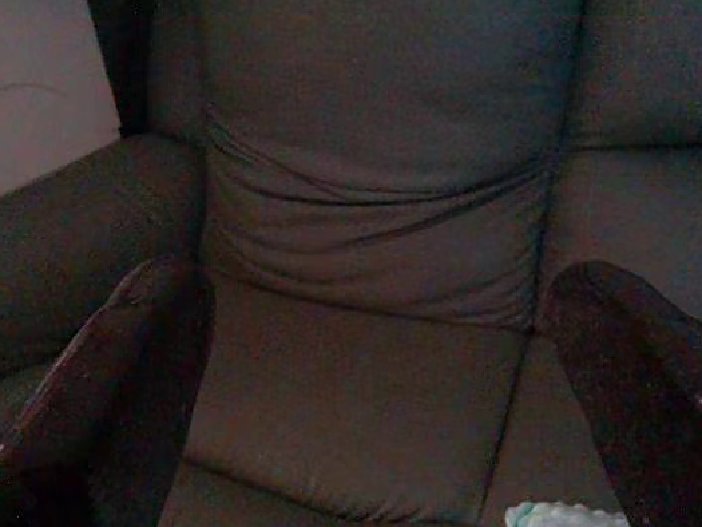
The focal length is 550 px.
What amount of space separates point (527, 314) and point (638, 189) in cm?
20.7

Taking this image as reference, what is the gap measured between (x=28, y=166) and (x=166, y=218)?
204 mm

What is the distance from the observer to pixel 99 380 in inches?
2.53

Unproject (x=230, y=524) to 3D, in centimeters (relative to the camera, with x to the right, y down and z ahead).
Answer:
(-10.8, 23.5, 49.8)

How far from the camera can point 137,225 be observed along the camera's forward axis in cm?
81.3

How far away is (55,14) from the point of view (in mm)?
788

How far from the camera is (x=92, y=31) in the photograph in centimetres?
85.9

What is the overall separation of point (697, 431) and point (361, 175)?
0.688 m

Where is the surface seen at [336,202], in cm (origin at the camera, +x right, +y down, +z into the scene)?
(-2.0, -8.5, 76.3)

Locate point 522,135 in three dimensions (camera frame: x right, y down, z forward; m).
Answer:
(0.215, -0.161, 0.687)

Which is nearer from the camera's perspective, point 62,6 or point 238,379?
point 238,379

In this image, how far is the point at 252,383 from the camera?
0.648m

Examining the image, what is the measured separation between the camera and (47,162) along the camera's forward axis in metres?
0.817

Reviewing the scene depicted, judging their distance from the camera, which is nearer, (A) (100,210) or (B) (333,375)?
(B) (333,375)

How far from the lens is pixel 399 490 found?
20.73 inches

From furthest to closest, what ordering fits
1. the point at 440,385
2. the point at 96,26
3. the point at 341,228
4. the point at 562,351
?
the point at 96,26
the point at 341,228
the point at 440,385
the point at 562,351

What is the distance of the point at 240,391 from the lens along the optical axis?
63.8 centimetres

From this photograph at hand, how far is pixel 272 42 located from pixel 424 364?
0.463 m

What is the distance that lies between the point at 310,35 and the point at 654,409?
27.55 inches

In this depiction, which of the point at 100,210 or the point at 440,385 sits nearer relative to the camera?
the point at 440,385

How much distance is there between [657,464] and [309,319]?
69.3 cm

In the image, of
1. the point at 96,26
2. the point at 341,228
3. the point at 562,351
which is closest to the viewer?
the point at 562,351

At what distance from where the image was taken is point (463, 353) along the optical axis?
0.684m
